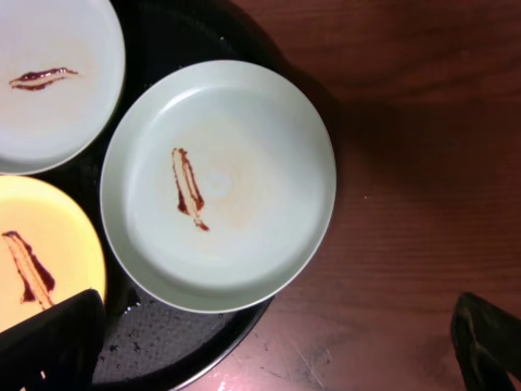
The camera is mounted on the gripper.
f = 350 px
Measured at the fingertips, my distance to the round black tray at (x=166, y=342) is 21.4 centimetres.
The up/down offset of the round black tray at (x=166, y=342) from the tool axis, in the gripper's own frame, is 14.8 centimetres down.
